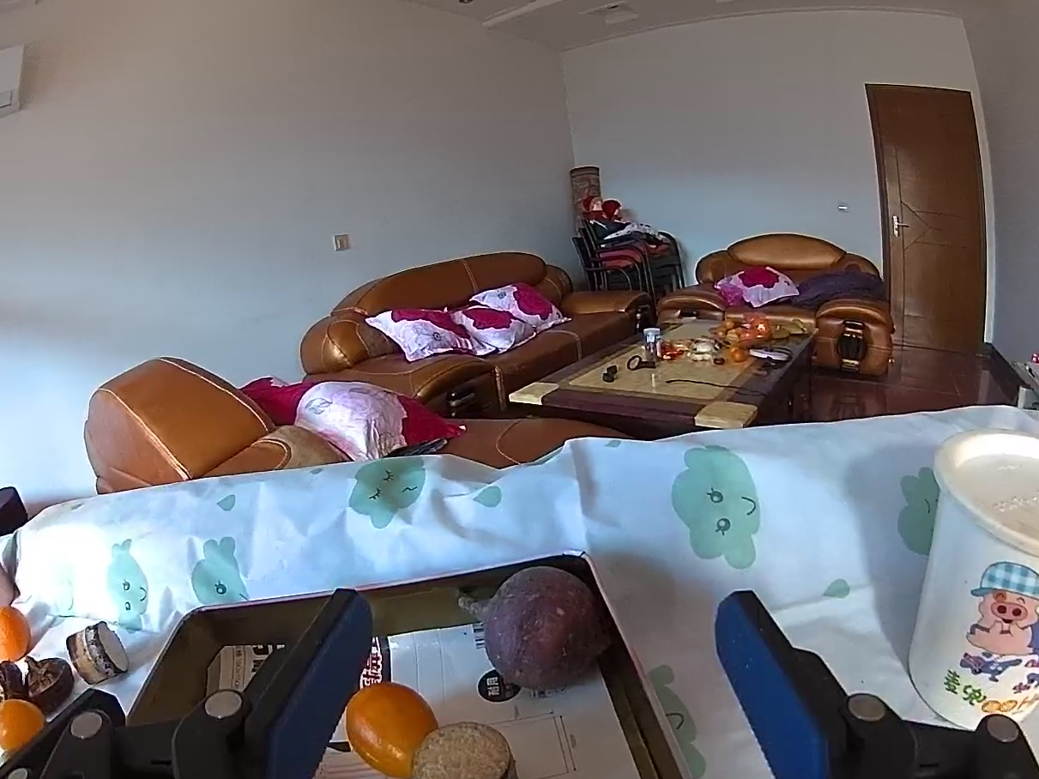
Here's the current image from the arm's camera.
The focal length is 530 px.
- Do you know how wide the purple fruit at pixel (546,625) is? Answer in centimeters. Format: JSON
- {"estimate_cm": 4.8}
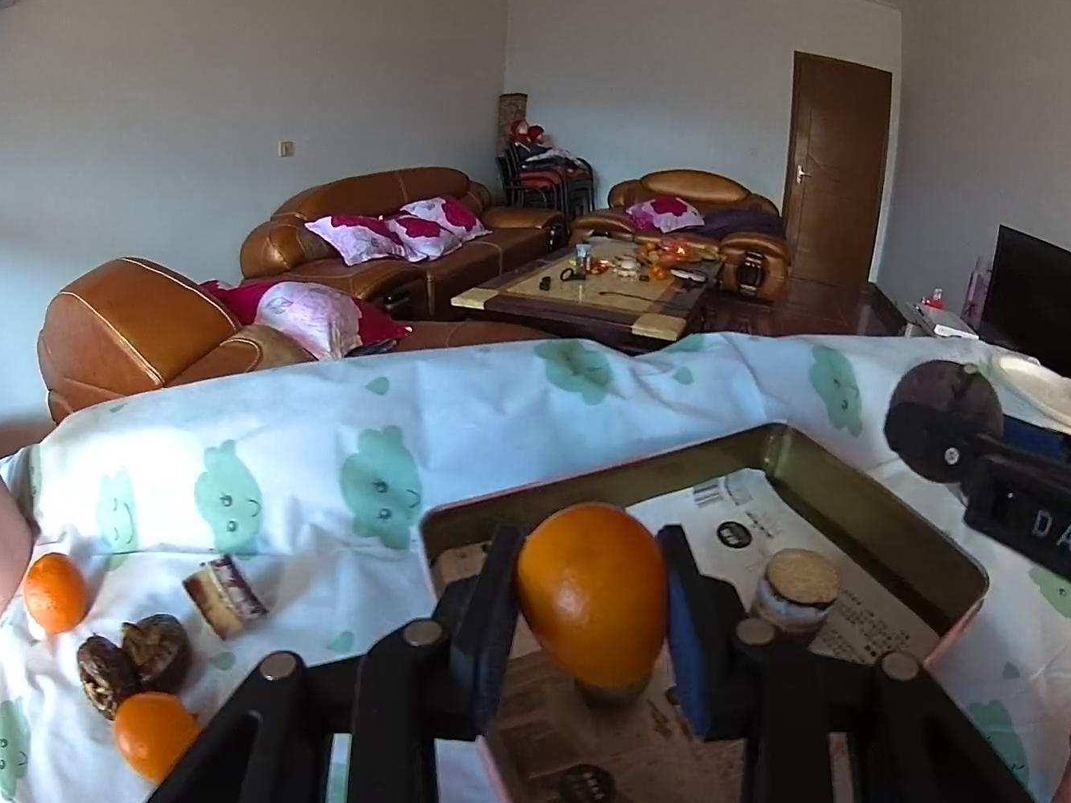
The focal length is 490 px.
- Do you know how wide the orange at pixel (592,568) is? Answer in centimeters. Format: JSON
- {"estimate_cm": 3.1}
